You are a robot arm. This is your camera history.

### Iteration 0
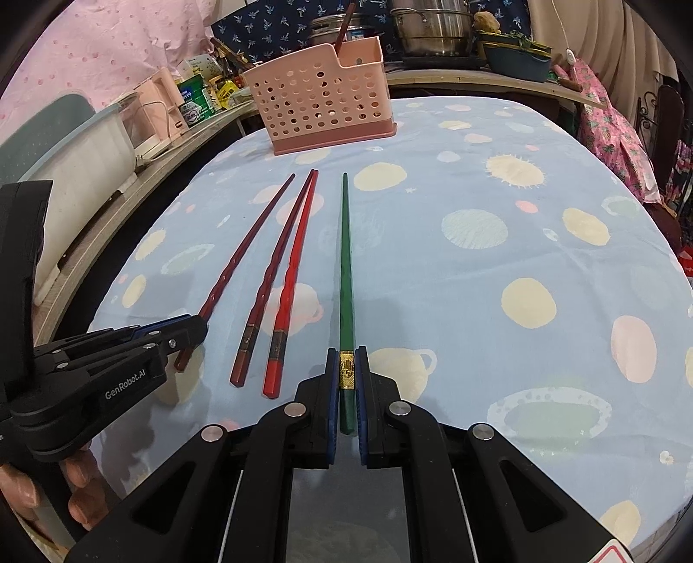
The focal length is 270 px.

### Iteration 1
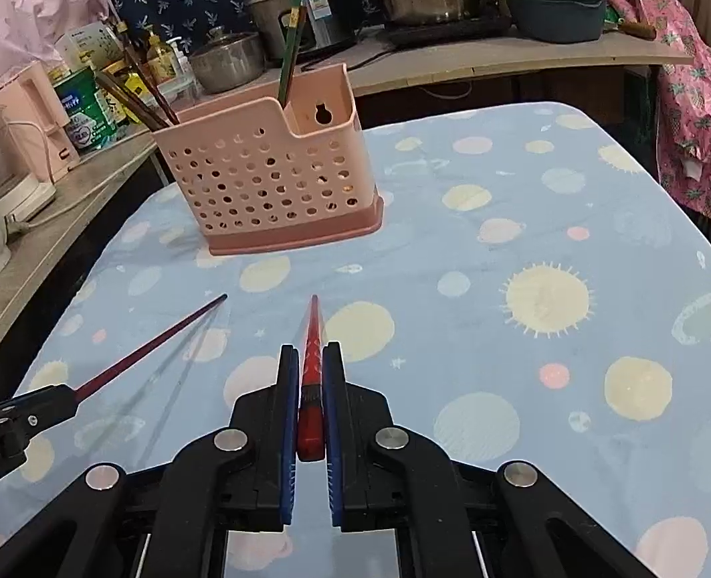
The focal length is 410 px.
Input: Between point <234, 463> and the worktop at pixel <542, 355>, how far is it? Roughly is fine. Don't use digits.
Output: Two hundred nineteen millimetres.
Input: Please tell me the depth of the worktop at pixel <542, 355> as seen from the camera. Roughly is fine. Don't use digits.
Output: Two hundred forty millimetres.
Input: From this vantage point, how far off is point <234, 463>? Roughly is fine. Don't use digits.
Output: Seventy-three millimetres.
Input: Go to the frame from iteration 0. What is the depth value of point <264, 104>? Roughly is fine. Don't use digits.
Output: Two hundred ninety-six millimetres.
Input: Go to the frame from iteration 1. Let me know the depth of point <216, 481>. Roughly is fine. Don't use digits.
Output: Sixty-seven millimetres.
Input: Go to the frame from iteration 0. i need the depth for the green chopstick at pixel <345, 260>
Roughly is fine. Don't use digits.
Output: One hundred seventy-five millimetres.
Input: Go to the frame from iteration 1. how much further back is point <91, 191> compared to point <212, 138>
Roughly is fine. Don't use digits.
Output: One hundred seventy-eight millimetres.
